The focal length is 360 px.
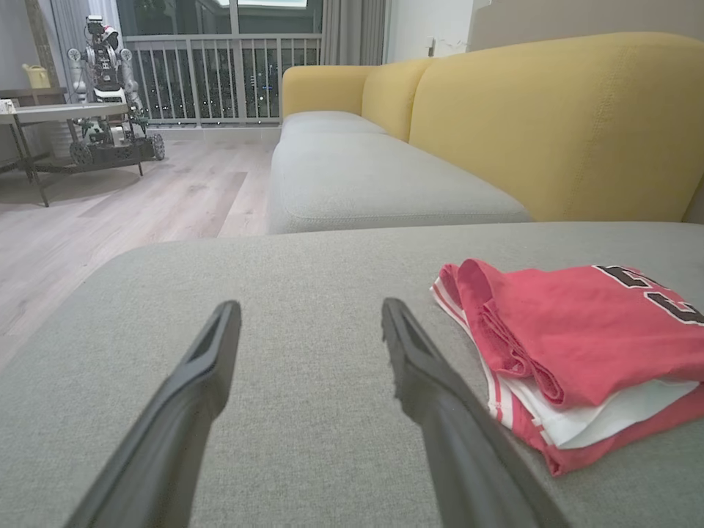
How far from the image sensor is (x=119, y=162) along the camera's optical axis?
7.831 ft

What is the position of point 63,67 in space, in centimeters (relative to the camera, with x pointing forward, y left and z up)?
(263.9, 234.4, 161.8)

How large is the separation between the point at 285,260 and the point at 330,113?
7.968 feet

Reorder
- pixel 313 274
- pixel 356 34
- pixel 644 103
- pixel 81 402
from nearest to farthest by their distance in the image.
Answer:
pixel 81 402
pixel 313 274
pixel 644 103
pixel 356 34

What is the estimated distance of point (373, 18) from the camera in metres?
3.425

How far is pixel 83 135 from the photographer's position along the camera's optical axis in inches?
98.58

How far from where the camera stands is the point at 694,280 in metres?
0.427

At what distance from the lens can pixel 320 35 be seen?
355.1 centimetres

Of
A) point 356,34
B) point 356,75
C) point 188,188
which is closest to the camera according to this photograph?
point 188,188

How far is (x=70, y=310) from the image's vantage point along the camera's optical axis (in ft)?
1.134

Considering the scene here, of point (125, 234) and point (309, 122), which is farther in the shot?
point (309, 122)

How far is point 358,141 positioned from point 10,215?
1.732m

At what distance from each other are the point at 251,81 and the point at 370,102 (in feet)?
5.880

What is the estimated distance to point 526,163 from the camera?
0.897 metres

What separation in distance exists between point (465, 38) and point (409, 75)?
393mm

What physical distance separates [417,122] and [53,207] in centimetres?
186.1

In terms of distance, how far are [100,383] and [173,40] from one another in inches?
165.38

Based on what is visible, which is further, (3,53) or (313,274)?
(3,53)

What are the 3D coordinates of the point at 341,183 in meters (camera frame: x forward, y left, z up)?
(0.827, 0.026, 0.184)

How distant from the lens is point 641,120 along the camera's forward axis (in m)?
0.715

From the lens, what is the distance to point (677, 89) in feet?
2.288

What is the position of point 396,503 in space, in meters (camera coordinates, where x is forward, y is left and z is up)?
(0.201, -0.026, -0.137)

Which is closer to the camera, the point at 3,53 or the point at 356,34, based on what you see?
the point at 3,53
